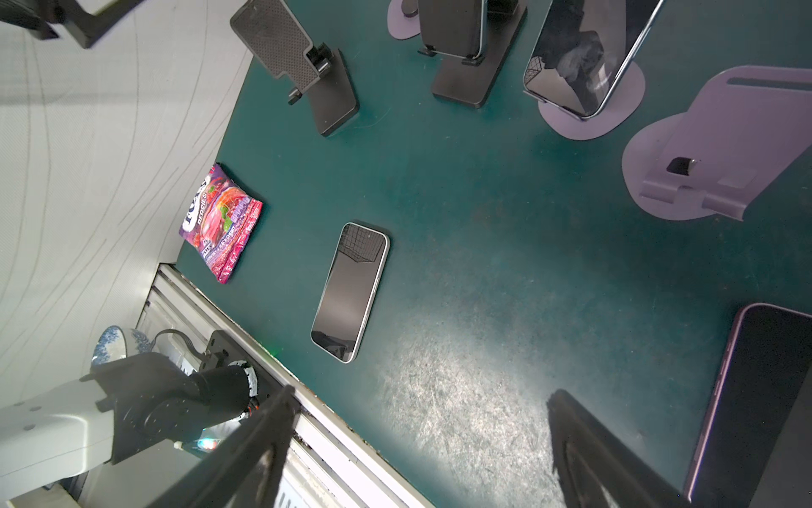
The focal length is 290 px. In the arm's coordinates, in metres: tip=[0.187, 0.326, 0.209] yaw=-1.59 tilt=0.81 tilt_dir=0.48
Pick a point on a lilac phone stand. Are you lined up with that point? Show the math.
Lilac phone stand: pixel (706, 157)
Going straight down, the gripper lands at: (511, 347)
Gap right in the picture ~ 0.136 m
Gap up in the picture ~ 0.117 m
Picture right, in the arm's axes = (cos(yaw), sin(yaw)) = (cos(-1.59), sin(-1.59)) = (-0.019, -1.000)
Picture up, in the arm's axes = (-sin(yaw), cos(yaw)) = (1.000, -0.019)
Move = gap right * picture right + gap up * picture up = 0.136 * (-0.019, -1.000) + 0.117 * (1.000, -0.019) = (0.114, -0.138) m
New position = tip + move = (0.187, 0.326) + (0.114, -0.138) = (0.301, 0.188) m
Length of the move = sqrt(0.114**2 + (-0.138)**2) = 0.179 m
Lined up (within 0.02 m)? 0.179 >= 0.02, so no
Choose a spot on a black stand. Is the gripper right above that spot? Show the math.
Black stand: pixel (463, 83)
Going straight down, the gripper lands at: (511, 347)
Gap right in the picture ~ -0.030 m
Gap up in the picture ~ 0.264 m
Picture right, in the arm's axes = (cos(yaw), sin(yaw)) = (cos(-1.59), sin(-1.59)) = (-0.019, -1.000)
Picture up, in the arm's axes = (-sin(yaw), cos(yaw)) = (1.000, -0.019)
Move = gap right * picture right + gap up * picture up = -0.030 * (-0.019, -1.000) + 0.264 * (1.000, -0.019) = (0.265, 0.025) m
New position = tip + move = (0.187, 0.326) + (0.265, 0.025) = (0.452, 0.351) m
Length of the move = sqrt(0.265**2 + 0.025**2) = 0.266 m
Lined up (within 0.02 m)? 0.266 >= 0.02, so no
